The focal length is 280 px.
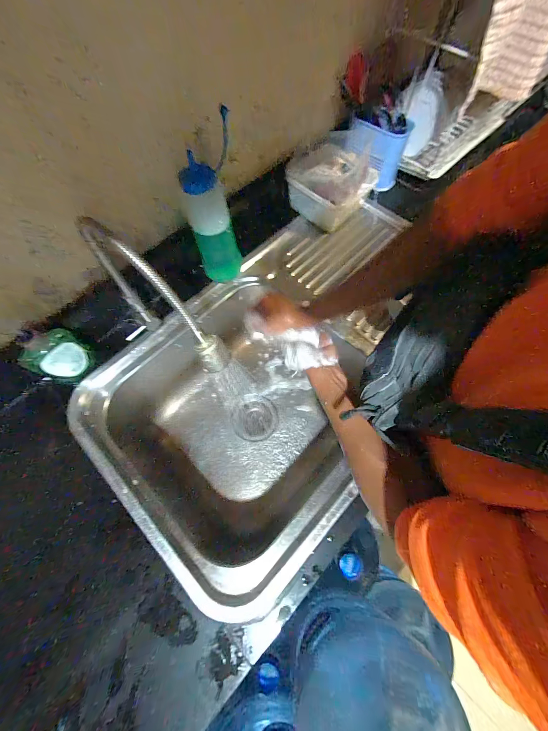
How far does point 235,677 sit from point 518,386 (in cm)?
50.6

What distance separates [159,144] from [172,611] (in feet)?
2.389

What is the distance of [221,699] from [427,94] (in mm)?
1188

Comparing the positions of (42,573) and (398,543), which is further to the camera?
(42,573)

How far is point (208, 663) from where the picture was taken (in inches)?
14.73

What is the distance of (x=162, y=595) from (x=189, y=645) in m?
0.072

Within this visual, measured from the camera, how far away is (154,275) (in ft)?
1.128

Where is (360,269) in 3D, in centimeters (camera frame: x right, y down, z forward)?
(20.2, -22.4, 64.4)

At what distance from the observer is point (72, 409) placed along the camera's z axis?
0.499 meters

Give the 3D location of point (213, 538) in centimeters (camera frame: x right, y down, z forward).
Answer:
(-10.3, 29.4, 47.1)

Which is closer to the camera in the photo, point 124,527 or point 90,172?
point 90,172

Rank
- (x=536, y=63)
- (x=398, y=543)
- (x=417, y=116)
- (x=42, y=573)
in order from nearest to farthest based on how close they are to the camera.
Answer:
1. (x=398, y=543)
2. (x=42, y=573)
3. (x=536, y=63)
4. (x=417, y=116)

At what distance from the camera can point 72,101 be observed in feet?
1.132

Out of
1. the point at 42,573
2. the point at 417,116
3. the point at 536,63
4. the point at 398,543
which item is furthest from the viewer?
the point at 417,116

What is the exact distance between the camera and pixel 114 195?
1.478 feet

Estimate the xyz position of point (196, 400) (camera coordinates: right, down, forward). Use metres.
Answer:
(-0.199, 0.091, 0.711)

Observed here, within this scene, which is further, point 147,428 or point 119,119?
point 147,428

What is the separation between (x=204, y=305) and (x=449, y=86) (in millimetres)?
744

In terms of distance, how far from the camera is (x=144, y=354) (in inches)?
22.05

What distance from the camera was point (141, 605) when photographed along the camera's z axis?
0.404 m

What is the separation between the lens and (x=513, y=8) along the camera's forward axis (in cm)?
44.1

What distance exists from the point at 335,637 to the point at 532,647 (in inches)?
28.43

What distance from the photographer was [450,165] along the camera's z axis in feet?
2.453
